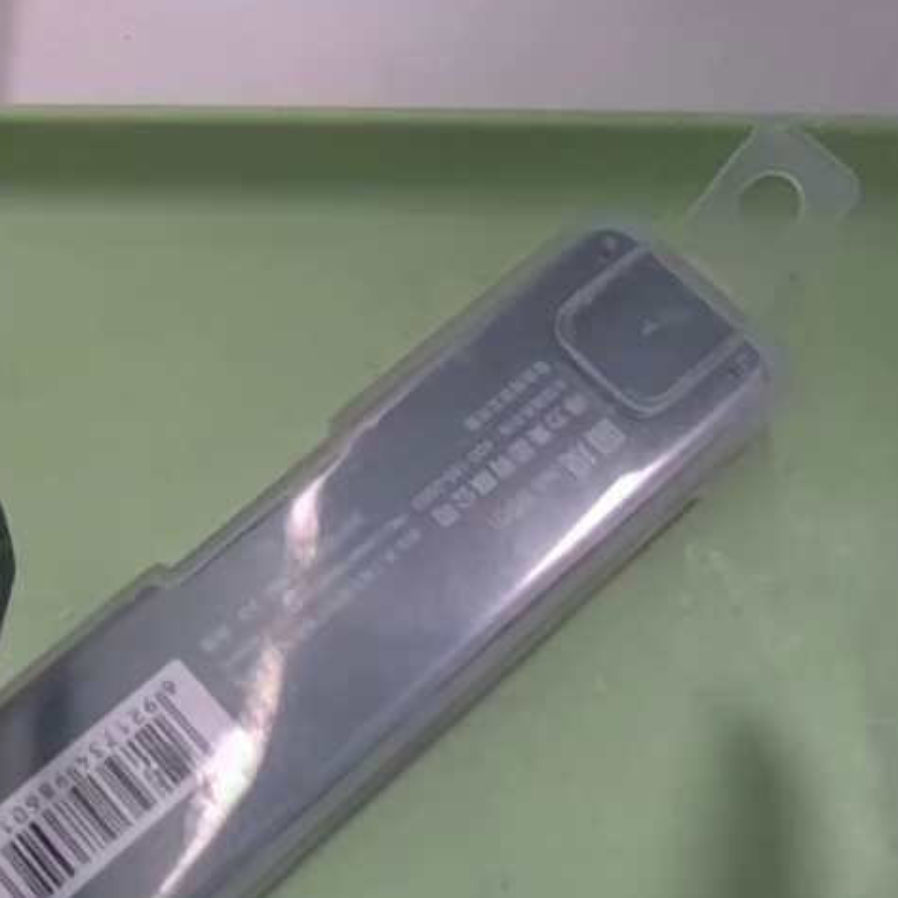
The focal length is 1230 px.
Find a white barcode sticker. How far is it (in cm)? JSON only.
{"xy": [120, 777], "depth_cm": 13.6}
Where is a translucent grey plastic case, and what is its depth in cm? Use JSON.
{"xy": [231, 710], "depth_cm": 13.9}
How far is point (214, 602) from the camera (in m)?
0.143
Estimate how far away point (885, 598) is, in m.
0.158
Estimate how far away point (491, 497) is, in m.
0.148
